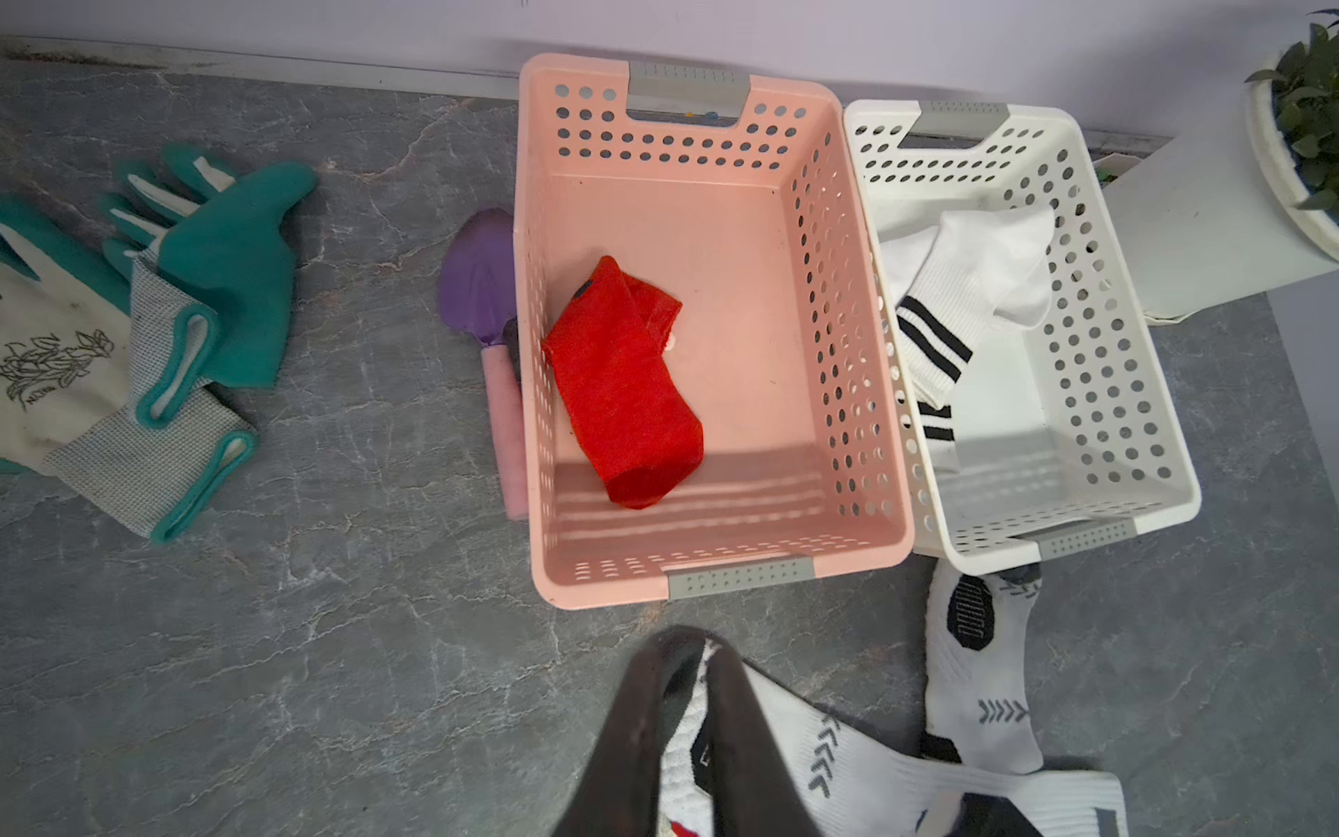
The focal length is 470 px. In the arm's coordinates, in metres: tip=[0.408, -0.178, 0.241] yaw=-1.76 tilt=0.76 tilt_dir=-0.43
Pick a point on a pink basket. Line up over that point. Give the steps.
Pink basket: at (722, 213)
Spot straight below the gripper: (611, 601)
Offset right in the image ≈ 0.086 m
Offset up in the image ≈ 0.265 m
Image right, in the arm's axes = (cos(yaw), sin(yaw)) = (cos(-1.76), sin(-1.76)) = (-0.188, -0.982)
Image up, in the arm's axes = (-sin(yaw), cos(yaw)) = (0.982, -0.188)
Move = offset right × image right + offset up × image up = 0.086 × (-0.188, -0.982) + 0.265 × (0.982, -0.188) = (0.244, -0.134) m
Target = tip + move = (0.408, -0.178) + (0.244, -0.134) = (0.652, -0.312) m
Distance to move = √(0.244² + (-0.134)²) = 0.278 m
Lined up to begin with (within 0.02 m)? 0.278 ≥ 0.02, so no
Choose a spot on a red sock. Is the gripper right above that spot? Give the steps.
Red sock: at (634, 423)
Spot straight below the gripper: (611, 601)
Offset right in the image ≈ 0.016 m
Offset up in the image ≈ 0.096 m
Image right, in the arm's axes = (cos(yaw), sin(yaw)) = (cos(-1.76), sin(-1.76)) = (-0.188, -0.982)
Image up, in the arm's axes = (-sin(yaw), cos(yaw)) = (0.982, -0.188)
Move = offset right × image right + offset up × image up = 0.016 × (-0.188, -0.982) + 0.096 × (0.982, -0.188) = (0.091, -0.034) m
Target = tip + move = (0.408, -0.178) + (0.091, -0.034) = (0.499, -0.212) m
Distance to move = √(0.091² + (-0.034)²) = 0.097 m
Lined up (within 0.02 m)? 0.097 ≥ 0.02, so no
